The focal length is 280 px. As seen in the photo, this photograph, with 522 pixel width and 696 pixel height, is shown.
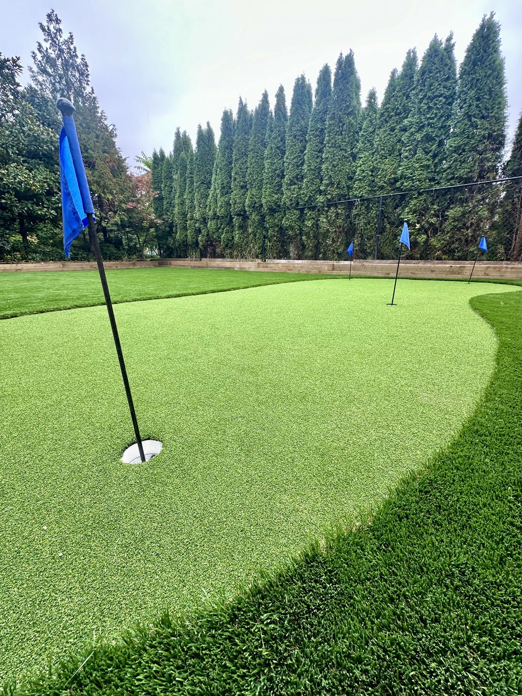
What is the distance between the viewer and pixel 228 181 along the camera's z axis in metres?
15.7

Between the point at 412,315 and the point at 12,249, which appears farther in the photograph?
the point at 12,249

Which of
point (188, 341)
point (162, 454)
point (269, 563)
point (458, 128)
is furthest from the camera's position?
point (458, 128)

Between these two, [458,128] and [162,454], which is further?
[458,128]

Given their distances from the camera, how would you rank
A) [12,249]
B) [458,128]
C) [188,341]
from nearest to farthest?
[188,341], [458,128], [12,249]

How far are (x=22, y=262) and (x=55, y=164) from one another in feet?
17.2

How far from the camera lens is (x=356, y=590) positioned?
0.83m

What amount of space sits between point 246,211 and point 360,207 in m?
6.42

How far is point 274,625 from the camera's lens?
2.49ft

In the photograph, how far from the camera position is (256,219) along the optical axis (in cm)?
1441

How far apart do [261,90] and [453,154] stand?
10.1 meters

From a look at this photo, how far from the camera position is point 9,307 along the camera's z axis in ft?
16.2

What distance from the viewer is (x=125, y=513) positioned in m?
1.13

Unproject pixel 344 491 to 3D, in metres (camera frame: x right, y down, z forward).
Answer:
(0.36, 0.62, 1.20)

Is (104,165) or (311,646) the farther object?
(104,165)

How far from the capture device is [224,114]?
15.2 m

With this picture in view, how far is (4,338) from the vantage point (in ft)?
10.9

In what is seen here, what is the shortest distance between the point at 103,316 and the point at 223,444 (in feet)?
12.7

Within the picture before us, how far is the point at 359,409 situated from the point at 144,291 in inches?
266

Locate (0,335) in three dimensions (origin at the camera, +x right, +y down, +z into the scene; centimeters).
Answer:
(-318, -15, 340)

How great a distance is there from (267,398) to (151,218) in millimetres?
20708

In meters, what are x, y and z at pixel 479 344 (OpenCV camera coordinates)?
(2.34, -0.04, 2.97)

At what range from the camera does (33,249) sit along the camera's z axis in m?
14.6
